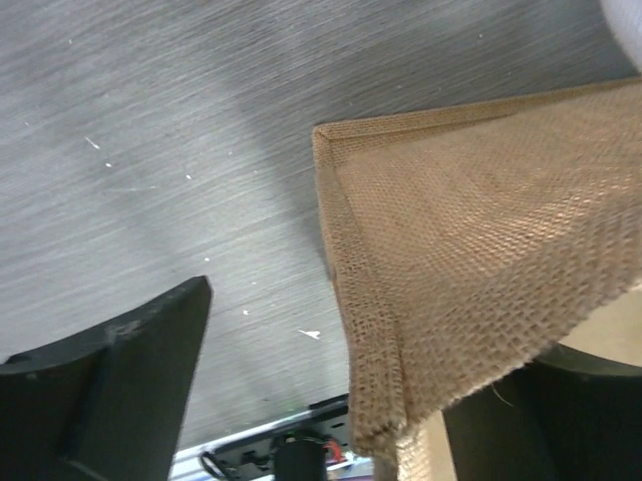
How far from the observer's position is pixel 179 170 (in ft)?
0.933

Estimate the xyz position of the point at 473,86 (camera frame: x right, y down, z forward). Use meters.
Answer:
(0.107, -0.110, 0.274)

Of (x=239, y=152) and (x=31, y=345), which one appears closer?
(x=239, y=152)

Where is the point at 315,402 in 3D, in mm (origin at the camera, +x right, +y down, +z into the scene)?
(-6, 179, 437)

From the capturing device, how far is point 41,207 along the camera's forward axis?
0.289 meters

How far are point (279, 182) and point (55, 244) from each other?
0.602 ft

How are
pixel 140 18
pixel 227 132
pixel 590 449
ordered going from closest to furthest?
pixel 590 449 → pixel 140 18 → pixel 227 132

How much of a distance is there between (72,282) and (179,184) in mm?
132

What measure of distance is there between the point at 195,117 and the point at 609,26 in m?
0.285

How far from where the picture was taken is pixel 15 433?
0.199 ft

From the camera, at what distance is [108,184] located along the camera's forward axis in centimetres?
28.5

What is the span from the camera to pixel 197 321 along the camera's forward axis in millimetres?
135

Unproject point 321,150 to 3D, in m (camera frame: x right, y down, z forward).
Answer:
(0.000, -0.065, 0.277)

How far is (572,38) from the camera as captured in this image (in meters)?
0.263

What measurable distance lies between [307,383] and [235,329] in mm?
108

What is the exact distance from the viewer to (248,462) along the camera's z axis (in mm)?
461

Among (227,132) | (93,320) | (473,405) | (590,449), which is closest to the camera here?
(590,449)

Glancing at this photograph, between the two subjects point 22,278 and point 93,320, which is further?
point 93,320

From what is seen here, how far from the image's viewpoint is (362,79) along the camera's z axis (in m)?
0.264

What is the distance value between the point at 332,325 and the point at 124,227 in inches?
7.95

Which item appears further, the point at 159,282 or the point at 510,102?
the point at 159,282

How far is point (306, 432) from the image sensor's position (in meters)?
0.446

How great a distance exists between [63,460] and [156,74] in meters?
0.240
